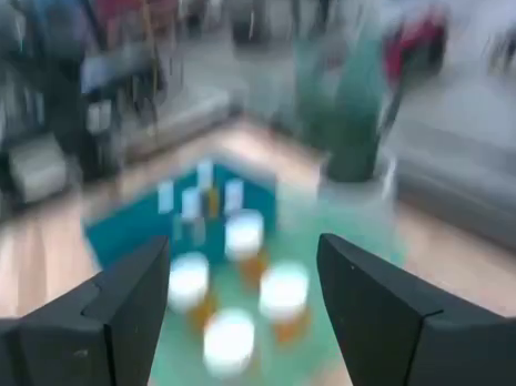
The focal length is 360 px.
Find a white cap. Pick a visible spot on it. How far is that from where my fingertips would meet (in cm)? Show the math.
Where the fingertips would meet: at (243, 251), depth ≈ 10.9 cm
White cap: at (230, 332), depth ≈ 32.1 cm
Forward = object depth - fingertip depth = 32.1 - 10.9 = 21.2 cm
Right of the fingertips ≈ 0.9 cm
Down from the fingertips ≈ 10.9 cm
Total distance = √(forward² + right² + down²) = √(21.2² + 0.9² + 10.9²) = 23.9 cm
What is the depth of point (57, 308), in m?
0.062
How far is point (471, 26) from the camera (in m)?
3.945
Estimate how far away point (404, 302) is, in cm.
6.5
